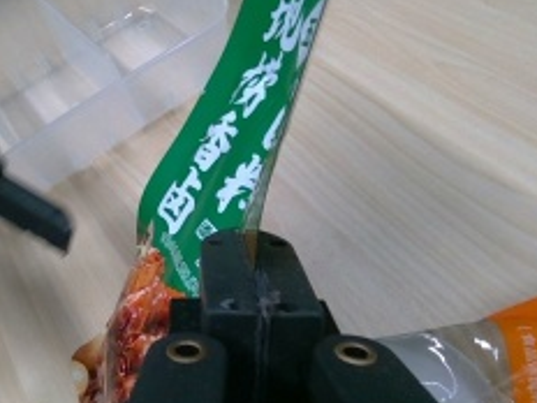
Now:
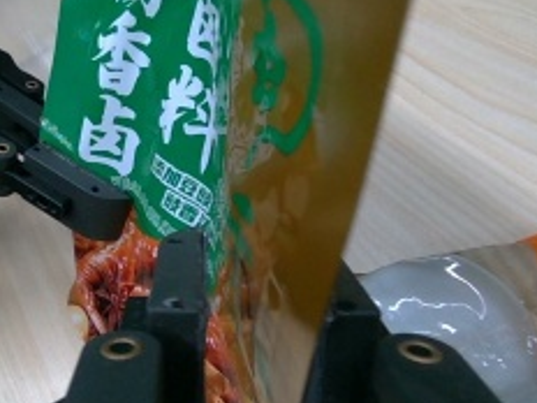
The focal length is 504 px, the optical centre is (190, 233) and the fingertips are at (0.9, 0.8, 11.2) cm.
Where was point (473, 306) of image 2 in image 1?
[445, 385]
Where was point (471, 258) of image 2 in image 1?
[443, 337]
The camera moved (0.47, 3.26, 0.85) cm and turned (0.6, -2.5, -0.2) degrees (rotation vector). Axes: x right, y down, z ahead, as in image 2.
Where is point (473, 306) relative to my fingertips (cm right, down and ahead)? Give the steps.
Same point in image 1: (445, 385)
Lens distortion: small
With the camera's turn undone = (445, 385) rotated by (-0.6, 2.5, 0.2) degrees = (474, 395)
Disparity in y = 395 - 306 = 89 px
Pixels from centre = 395 - 233 = 162 px
Depth = (focal length * move down - pixels from centre * move ahead) / disparity = (504 * 3.26 - 162 * 0.85) / 89 = (1643.04 - 137.7) / 89 = 1505.34 / 89 = 16.9 cm
Right of the camera = (x - centre x) * depth / focal length = (473 - 190) * 16.9 / 504 = 9.5 cm
Down from the camera = (y - centre y) * depth / focal length = (306 - 233) * 16.9 / 504 = 2.4 cm
Offset = (right, down, depth) - fingertips = (9.5, 2.4, 16.9) - (0.9, 0.8, 11.2) = (8.6, 1.6, 5.7) cm
Would closing now pinch that exact spot? no
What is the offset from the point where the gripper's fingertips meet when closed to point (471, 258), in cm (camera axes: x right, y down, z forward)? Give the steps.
Same point in image 1: (443, 337)
Lens distortion: small
With the camera's turn undone = (443, 337) rotated by (-0.6, 2.5, 0.2) degrees = (471, 346)
Disparity in y = 346 - 258 = 88 px
Pixels from centre = 346 - 233 = 113 px
Depth = (focal length * move down - pixels from centre * move ahead) / disparity = (504 * 3.26 - 113 * 0.85) / 88 = (1643.04 - 96.05) / 88 = 1546.99 / 88 = 17.6 cm
Right of the camera = (x - centre x) * depth / focal length = (471 - 190) * 17.6 / 504 = 9.8 cm
Down from the camera = (y - centre y) * depth / focal length = (258 - 233) * 17.6 / 504 = 0.9 cm
Offset = (right, down, depth) - fingertips = (9.8, 0.9, 17.6) - (0.9, 0.8, 11.2) = (8.9, 0.1, 6.4) cm
Would closing now pinch that exact spot? no
